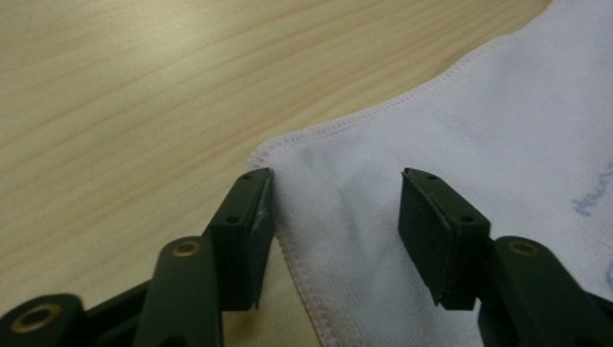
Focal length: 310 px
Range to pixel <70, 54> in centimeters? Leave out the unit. 14
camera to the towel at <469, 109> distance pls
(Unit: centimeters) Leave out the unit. 14
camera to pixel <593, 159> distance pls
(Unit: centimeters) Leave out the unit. 14
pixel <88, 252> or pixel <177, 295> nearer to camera pixel <177, 295>
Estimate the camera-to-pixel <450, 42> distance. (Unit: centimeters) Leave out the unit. 17
